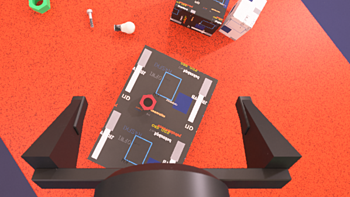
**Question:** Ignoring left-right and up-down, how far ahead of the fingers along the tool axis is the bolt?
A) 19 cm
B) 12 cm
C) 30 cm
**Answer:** C

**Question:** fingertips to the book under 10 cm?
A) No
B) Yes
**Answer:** A

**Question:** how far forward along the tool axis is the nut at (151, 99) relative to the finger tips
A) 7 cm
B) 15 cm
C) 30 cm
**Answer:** B

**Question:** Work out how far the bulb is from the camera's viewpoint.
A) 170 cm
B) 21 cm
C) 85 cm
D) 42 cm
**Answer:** D

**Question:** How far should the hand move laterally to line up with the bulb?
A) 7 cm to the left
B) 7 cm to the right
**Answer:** A

